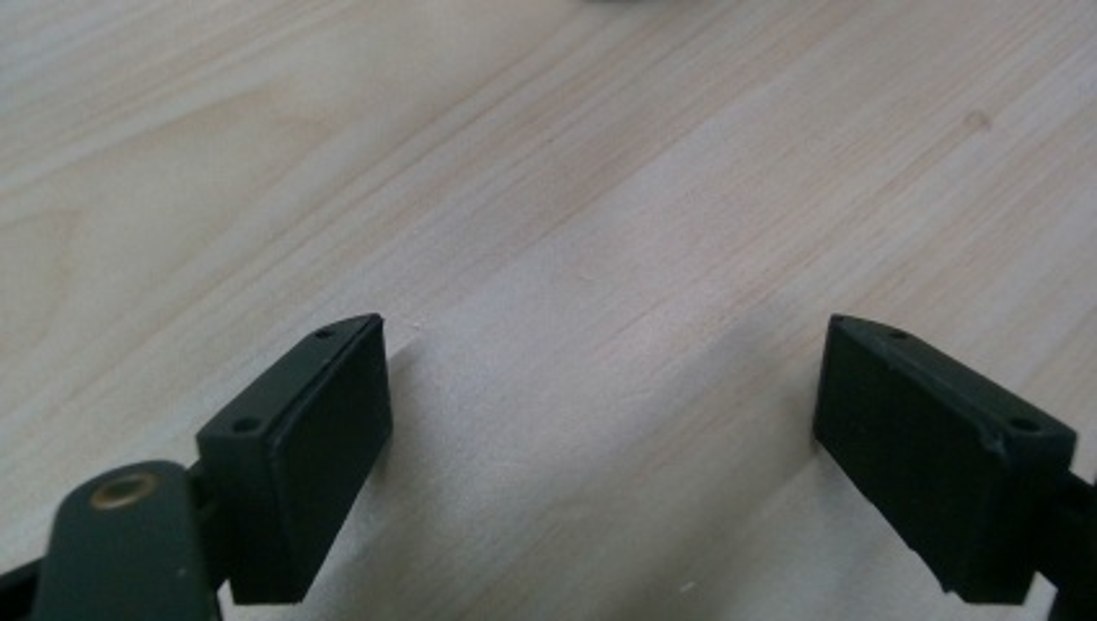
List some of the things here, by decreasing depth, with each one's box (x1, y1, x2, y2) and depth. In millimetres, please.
1. dark object: [815, 316, 1097, 618], 69 mm
2. dark object: [0, 316, 391, 621], 67 mm

